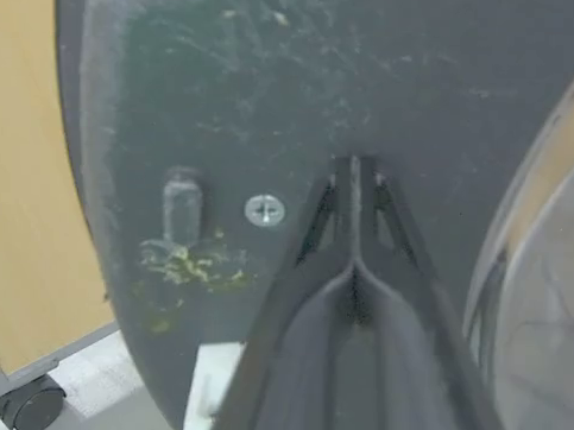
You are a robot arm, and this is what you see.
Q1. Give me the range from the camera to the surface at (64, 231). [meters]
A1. That's 0.633 m.

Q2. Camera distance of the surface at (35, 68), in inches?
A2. 20.8 in.

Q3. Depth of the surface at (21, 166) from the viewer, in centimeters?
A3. 57.1 cm.

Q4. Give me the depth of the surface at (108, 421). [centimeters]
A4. 73.2 cm, roughly.

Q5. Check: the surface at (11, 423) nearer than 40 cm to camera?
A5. No.

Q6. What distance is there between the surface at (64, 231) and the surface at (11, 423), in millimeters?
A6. Straight line: 238 mm.

